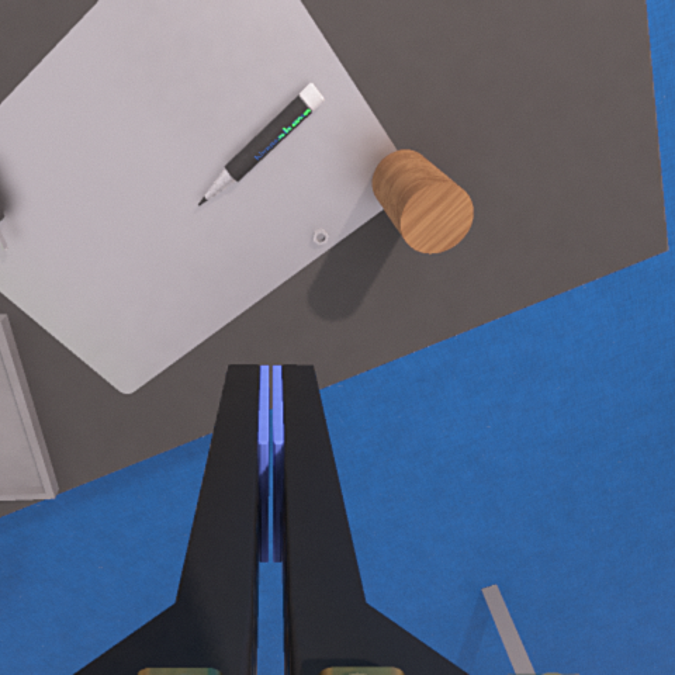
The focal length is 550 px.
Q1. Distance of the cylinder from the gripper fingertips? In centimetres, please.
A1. 23.1

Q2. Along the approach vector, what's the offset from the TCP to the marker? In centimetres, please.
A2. 27.8

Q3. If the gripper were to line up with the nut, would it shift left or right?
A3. right

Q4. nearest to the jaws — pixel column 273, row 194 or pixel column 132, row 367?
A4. pixel column 273, row 194

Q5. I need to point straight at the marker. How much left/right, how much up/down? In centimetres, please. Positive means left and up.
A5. [+0.3, +0.6]

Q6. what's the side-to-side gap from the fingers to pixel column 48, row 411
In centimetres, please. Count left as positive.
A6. +18.5

